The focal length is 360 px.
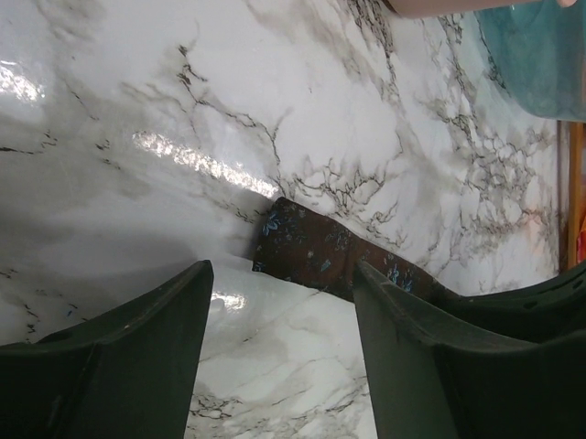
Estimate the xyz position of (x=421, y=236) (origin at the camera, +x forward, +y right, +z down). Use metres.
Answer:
(0.283, 0.100, 0.010)

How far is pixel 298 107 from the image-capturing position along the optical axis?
0.577 ft

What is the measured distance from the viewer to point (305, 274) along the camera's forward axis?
0.625 ft

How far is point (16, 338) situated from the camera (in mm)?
116

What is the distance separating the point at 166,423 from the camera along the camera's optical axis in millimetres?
98

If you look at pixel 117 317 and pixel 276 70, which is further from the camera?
pixel 276 70

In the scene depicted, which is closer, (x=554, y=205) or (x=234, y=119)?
(x=234, y=119)

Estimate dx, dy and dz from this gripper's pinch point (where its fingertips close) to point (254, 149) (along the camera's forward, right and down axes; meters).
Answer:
(0.014, -0.012, -0.053)

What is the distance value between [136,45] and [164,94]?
0.018m

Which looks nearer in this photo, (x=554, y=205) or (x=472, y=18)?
(x=472, y=18)

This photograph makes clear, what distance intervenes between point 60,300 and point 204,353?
0.068m

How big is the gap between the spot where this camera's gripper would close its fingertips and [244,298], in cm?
3.8

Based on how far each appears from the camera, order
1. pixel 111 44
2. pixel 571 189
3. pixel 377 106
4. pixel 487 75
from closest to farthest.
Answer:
1. pixel 111 44
2. pixel 377 106
3. pixel 487 75
4. pixel 571 189

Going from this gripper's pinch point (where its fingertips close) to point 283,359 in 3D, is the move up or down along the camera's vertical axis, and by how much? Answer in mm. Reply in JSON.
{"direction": "down", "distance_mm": 59}

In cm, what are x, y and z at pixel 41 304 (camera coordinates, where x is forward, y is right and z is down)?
(11.9, -8.5, 2.7)

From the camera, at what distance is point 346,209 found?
0.705 ft

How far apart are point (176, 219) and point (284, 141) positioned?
0.064 metres

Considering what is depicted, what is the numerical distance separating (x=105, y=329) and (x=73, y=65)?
0.281 feet

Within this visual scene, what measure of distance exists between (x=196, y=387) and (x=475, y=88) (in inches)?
11.93

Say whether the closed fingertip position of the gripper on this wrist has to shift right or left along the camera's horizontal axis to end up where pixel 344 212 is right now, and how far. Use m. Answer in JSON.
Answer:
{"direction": "right", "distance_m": 0.036}

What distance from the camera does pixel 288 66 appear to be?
16.7 cm

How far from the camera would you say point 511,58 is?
326 mm

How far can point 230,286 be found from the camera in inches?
6.66

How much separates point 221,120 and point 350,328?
16.2 centimetres

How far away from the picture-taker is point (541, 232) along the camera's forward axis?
52.8cm

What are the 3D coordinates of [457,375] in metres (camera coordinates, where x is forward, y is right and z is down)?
(0.054, 0.024, 0.023)

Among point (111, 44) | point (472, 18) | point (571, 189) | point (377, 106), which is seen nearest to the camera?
point (111, 44)
